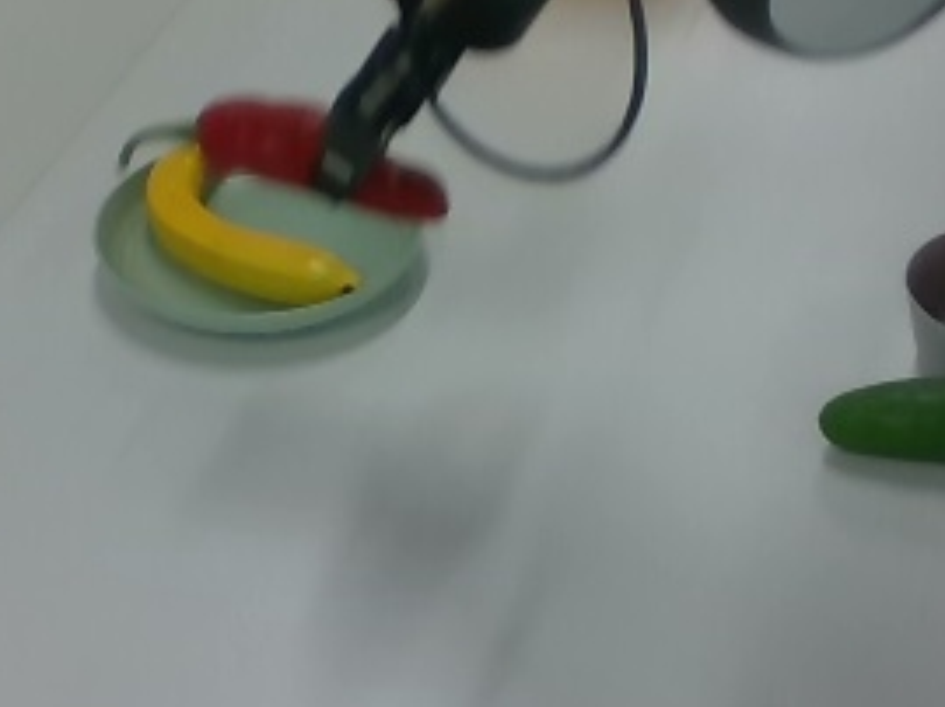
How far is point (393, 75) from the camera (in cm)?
97.5
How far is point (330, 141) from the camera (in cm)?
101.1
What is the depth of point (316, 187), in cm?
105.3
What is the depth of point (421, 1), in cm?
95.6
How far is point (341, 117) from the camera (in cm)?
98.0
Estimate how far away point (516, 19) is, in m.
0.956
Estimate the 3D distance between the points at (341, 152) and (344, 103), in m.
0.047
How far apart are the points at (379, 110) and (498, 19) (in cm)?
6.7
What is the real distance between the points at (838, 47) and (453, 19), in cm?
18.4
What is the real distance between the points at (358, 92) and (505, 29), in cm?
7.2
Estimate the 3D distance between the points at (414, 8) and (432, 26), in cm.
1.1
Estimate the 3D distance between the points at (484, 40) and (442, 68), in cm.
3.8
